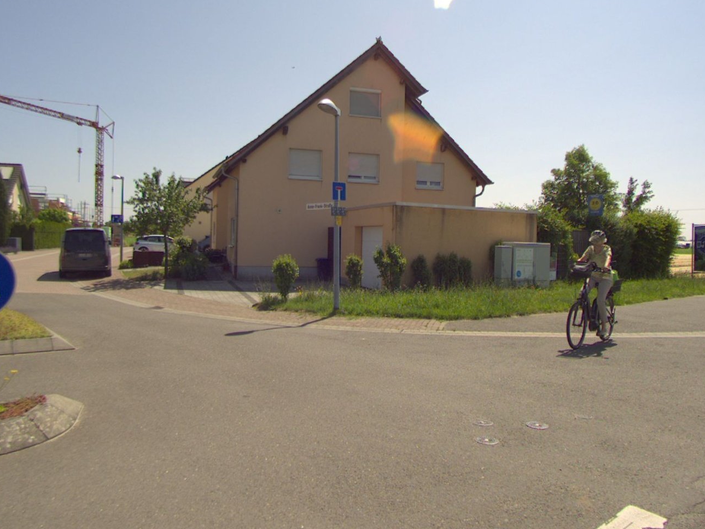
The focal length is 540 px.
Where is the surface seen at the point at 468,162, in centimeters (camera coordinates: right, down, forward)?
(547, -464, 2597)

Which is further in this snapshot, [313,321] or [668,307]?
[668,307]

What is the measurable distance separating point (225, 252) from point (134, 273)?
6054 millimetres

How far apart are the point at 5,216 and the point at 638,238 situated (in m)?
40.0

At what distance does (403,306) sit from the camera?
12.4 meters

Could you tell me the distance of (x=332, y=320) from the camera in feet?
38.4

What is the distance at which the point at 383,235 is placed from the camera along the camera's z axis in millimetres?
17337

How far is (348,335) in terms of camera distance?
9.68m

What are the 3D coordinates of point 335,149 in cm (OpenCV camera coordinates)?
(-74, -468, 2283)

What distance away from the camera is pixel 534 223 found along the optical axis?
19.1m

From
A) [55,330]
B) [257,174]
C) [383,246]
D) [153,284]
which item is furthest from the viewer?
[257,174]

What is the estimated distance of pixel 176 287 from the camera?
18832 mm

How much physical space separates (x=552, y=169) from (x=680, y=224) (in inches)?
275

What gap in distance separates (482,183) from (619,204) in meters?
6.13

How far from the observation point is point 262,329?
10.3 m

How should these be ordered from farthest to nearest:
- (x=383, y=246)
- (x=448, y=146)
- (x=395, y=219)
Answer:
1. (x=448, y=146)
2. (x=383, y=246)
3. (x=395, y=219)

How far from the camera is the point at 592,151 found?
81.7ft

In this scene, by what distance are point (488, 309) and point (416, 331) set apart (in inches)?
101

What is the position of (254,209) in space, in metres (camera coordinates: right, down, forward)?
(-4.01, -2.14, 21.87)

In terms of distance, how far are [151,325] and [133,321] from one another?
710 millimetres

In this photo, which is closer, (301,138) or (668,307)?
(668,307)

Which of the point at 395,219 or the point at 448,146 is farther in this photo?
the point at 448,146

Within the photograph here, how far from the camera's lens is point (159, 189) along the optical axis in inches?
809
